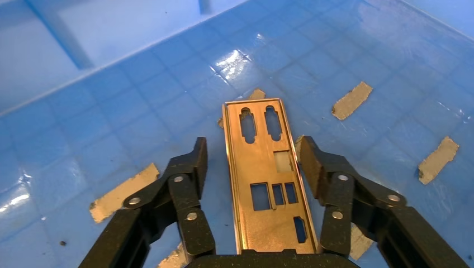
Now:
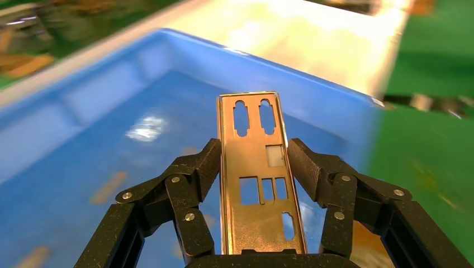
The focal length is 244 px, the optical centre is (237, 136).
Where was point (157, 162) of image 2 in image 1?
[316, 92]
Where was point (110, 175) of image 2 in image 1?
[247, 92]
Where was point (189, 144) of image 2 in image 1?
[366, 79]
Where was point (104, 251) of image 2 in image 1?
on the gripper
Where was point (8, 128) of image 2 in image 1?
out of view
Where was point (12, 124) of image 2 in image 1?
out of view
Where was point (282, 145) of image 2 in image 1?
moved
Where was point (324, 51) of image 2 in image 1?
out of view
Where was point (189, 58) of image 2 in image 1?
out of view
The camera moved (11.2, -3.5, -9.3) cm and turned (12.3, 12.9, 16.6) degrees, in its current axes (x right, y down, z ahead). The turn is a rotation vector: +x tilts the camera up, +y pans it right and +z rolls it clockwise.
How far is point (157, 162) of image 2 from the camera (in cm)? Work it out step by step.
Same point in image 1: (316, 92)
Lens distortion: small
Without the rotation = (316, 92) rotated by (-12.3, -12.9, -16.6) degrees = (251, 133)
Shift in x = 251 - 157 = 94 px
Pixels from centre = 251 - 237 = 14 px
Depth = (focal length · move right - pixels from centre · move ahead) / shift = (244 · 11.2 - 14 · (-9.3)) / 94 = (2732.8 - (-130.2)) / 94 = 2863 / 94 = 30.5 cm
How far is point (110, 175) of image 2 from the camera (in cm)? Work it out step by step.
Same point in image 1: (247, 92)
Lens distortion: small
Without the rotation = (247, 92) rotated by (-12.3, -12.9, -16.6) degrees = (187, 151)
Shift in x = 187 - 110 = 77 px
Pixels from centre = 187 - 237 = -50 px
Depth = (focal length · move right - pixels from centre · move ahead) / shift = (244 · 11.2 - (-50) · (-9.3)) / 77 = (2732.8 - 465) / 77 = 2267.8 / 77 = 29.5 cm
